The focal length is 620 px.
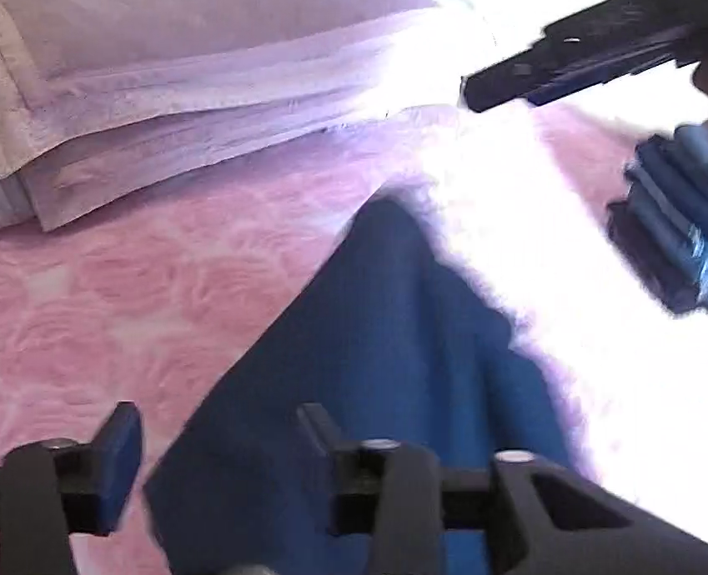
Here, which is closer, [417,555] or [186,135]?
[417,555]

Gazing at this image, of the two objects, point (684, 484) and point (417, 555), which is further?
point (684, 484)

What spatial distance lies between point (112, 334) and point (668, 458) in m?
0.594

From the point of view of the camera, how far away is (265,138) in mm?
802

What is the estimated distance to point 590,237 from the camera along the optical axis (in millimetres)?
884

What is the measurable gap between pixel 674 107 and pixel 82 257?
1.135 m

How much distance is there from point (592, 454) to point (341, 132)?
626 millimetres

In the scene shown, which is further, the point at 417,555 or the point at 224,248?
the point at 224,248

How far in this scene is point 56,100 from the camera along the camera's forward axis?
1.927ft

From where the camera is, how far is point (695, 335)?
2.466ft

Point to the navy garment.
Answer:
(369, 401)

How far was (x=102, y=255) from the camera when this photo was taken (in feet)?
2.148

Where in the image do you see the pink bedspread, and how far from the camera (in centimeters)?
(2, 317), 55.3 centimeters

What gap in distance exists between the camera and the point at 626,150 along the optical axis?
1.140 m

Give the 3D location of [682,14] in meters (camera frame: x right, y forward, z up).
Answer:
(0.140, 0.210, 0.106)

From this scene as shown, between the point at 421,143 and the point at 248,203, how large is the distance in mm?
350

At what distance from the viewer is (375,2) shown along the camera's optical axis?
835 millimetres

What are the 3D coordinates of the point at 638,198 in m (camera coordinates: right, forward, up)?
(0.434, 0.855, 0.126)

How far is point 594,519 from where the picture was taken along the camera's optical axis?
0.278ft
